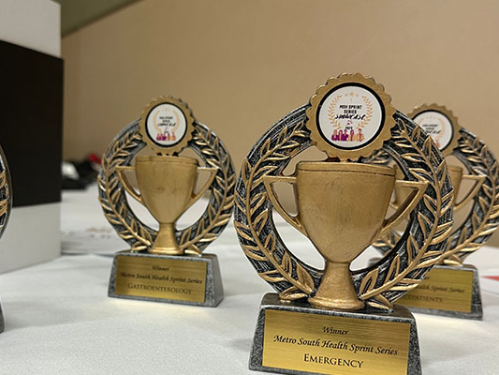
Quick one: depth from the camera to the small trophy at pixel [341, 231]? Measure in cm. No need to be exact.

30cm.

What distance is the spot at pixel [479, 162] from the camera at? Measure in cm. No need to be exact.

41cm.

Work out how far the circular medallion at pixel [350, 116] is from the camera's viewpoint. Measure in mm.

302mm.

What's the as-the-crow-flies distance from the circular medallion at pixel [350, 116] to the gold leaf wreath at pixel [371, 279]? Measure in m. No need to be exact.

0.07m.

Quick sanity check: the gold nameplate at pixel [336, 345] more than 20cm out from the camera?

Yes.

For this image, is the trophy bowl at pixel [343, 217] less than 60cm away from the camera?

Yes.

